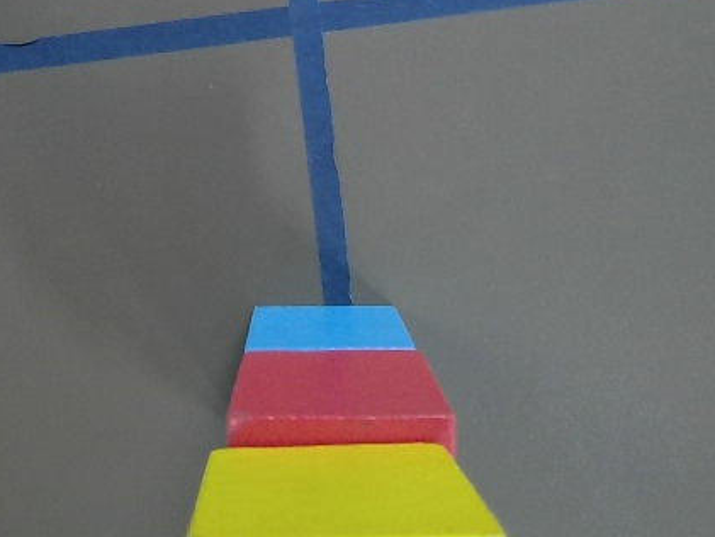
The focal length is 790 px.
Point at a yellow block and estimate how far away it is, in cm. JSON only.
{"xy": [338, 510], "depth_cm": 14.2}
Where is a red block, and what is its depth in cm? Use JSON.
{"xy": [298, 398], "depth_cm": 18.7}
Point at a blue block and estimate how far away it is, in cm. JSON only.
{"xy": [277, 327], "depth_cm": 24.4}
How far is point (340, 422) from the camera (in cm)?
17.6
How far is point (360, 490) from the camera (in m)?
0.150
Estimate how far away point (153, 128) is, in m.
0.267
